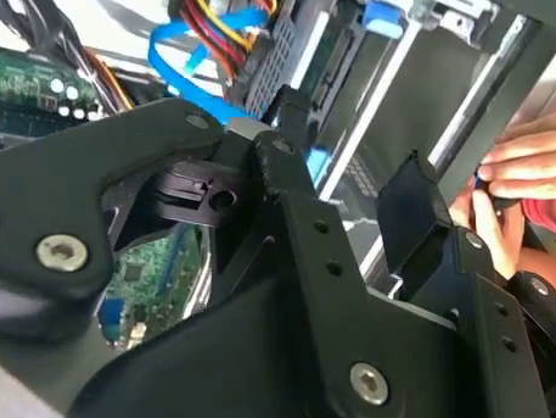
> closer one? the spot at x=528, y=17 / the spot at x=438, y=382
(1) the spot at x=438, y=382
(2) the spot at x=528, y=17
(1) the spot at x=438, y=382
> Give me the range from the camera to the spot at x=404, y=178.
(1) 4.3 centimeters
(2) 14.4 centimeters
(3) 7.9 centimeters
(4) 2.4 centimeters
(2) 14.4 centimeters
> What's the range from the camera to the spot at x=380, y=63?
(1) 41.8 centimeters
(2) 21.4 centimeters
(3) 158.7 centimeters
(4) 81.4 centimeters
(2) 21.4 centimeters
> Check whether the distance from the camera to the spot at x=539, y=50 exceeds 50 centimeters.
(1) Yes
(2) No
(2) No
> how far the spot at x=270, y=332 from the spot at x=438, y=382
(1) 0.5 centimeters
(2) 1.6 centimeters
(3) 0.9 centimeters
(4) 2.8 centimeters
(4) 2.8 centimeters
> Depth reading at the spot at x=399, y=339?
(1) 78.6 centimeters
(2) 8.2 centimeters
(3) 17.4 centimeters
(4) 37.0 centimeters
(2) 8.2 centimeters
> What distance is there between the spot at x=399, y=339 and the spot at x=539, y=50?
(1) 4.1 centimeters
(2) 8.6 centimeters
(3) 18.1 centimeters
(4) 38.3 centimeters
(3) 18.1 centimeters
